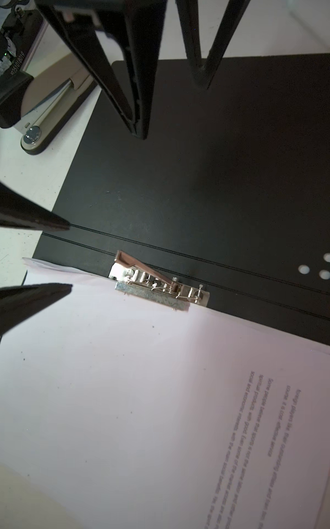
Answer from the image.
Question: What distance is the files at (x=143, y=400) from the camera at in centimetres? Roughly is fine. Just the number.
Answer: 17

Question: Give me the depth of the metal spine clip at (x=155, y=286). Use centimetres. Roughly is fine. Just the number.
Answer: 18

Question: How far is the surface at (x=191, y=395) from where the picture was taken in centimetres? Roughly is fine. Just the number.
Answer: 16

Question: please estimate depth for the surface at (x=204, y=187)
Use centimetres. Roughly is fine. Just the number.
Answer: 19

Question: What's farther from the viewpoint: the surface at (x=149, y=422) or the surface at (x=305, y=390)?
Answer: surface at (x=149, y=422)

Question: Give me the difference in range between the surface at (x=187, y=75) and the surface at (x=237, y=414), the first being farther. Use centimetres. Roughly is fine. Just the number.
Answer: 7

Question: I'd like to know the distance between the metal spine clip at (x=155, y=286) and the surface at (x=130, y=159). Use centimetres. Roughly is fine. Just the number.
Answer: 15

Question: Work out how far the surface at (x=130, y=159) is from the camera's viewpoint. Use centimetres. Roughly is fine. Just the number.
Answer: 22

